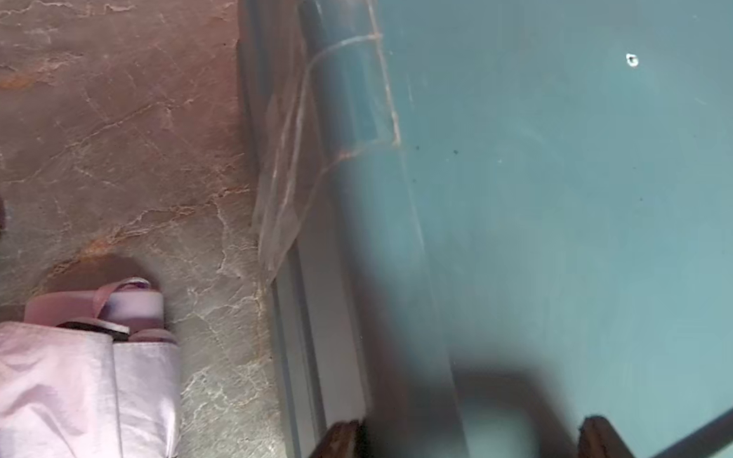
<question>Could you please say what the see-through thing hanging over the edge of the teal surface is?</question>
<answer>It is a piece of clear plastic film or sheeting.</answer>
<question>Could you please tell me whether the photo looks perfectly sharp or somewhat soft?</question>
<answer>Somewhat soft and blurry</answer>
<question>Find the distance between the spot seen at 86,414 and the camera. Use centimetres.</question>
<answer>about 22.3cm</answer>
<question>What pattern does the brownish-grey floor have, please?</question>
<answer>Marble-like veins</answer>
